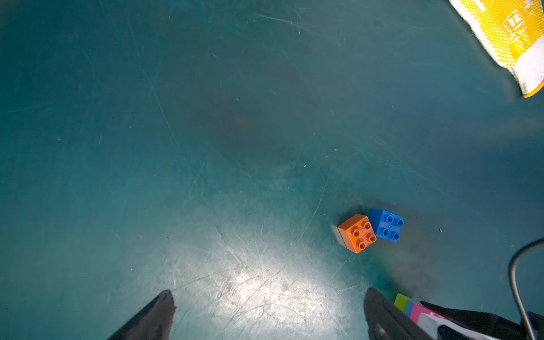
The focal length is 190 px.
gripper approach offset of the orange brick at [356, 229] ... 109mm
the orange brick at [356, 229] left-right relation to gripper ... Right
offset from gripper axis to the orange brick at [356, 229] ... Right: 100mm, down: 59mm
